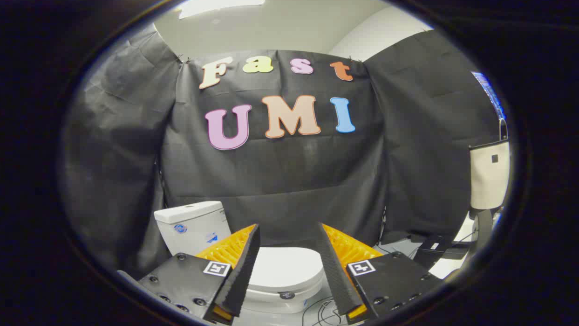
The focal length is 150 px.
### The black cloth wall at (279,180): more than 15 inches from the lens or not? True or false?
True

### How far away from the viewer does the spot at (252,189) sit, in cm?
84.8

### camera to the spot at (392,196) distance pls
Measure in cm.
89.0

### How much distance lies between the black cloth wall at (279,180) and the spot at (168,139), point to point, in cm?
79.1

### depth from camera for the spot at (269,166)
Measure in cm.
86.1

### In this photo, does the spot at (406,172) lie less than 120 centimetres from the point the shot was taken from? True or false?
True

